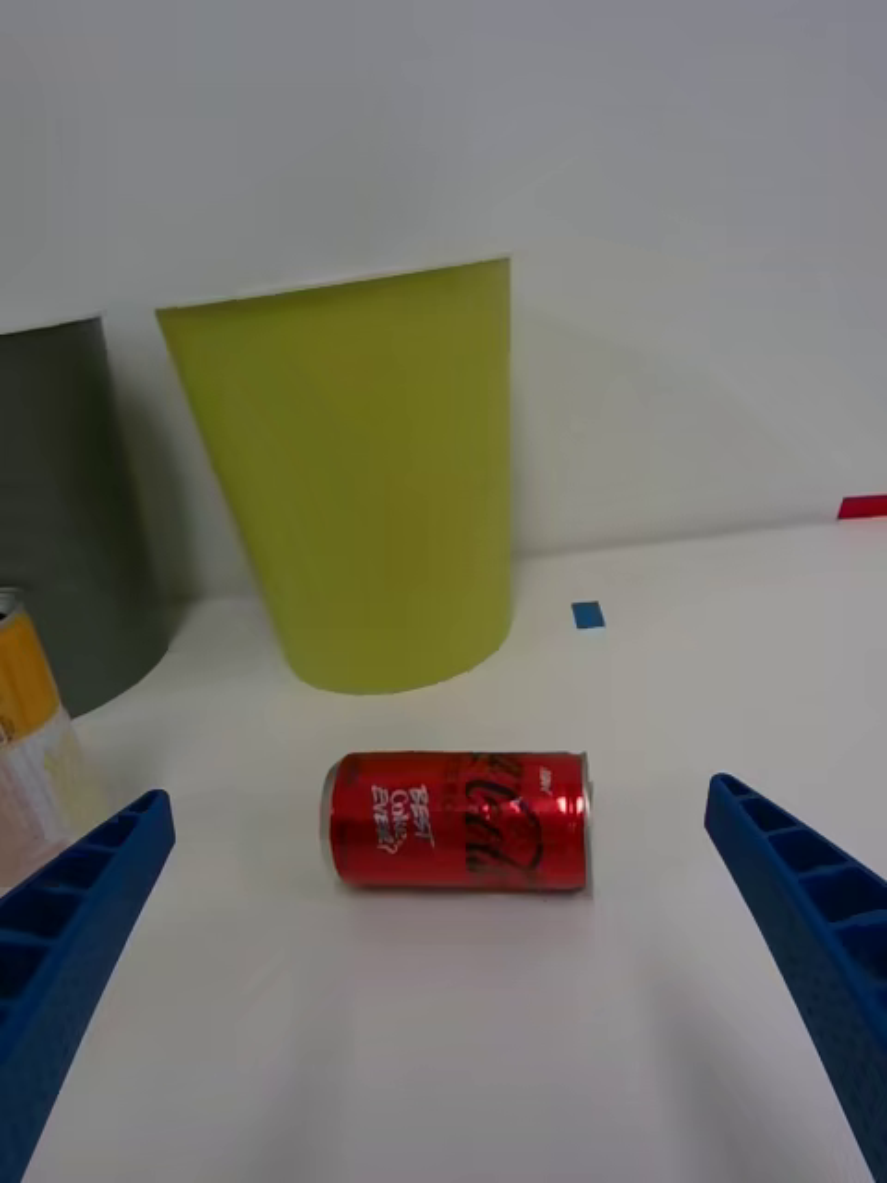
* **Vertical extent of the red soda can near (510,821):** 5.4 cm.
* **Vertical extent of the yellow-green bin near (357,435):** 22.3 cm.
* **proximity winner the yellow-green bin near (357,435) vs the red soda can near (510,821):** The red soda can.
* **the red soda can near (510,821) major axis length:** 10.2 cm.
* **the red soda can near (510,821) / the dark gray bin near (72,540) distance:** 31.1 cm.
